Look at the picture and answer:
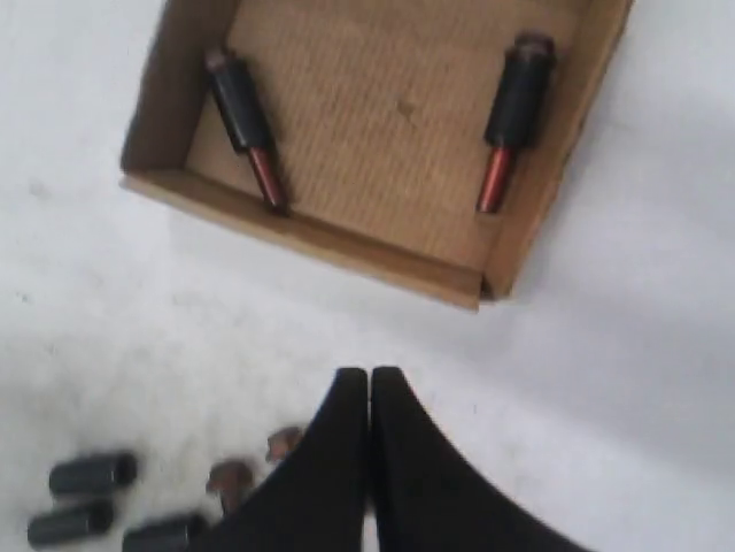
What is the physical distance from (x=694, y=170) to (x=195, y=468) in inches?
9.95

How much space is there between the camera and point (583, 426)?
236mm

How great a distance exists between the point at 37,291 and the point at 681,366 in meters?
0.293

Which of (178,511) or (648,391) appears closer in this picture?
(648,391)

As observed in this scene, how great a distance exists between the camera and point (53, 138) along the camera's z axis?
0.275 metres

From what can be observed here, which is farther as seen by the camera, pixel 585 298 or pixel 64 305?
pixel 64 305

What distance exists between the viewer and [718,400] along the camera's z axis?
0.746 ft

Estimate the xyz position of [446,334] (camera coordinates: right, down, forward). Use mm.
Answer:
(34, 36, 245)

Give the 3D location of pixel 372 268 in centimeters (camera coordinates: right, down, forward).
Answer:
(0.2, 0.7, 21.5)

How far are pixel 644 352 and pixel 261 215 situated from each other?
0.168 metres

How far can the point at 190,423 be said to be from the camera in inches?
10.47

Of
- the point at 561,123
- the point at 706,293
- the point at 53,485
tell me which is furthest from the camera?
the point at 53,485

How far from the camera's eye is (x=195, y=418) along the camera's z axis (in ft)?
0.870

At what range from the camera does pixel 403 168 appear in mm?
245

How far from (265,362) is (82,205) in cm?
11.7

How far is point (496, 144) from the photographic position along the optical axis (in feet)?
0.737

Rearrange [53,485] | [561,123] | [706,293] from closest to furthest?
1. [561,123]
2. [706,293]
3. [53,485]

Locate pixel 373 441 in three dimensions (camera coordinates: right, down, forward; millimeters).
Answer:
(1, 33, 98)

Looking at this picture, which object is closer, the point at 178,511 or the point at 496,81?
the point at 496,81

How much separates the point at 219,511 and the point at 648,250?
8.75 inches

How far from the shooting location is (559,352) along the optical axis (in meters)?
0.237

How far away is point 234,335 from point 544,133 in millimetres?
161

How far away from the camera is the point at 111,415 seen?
0.272 meters
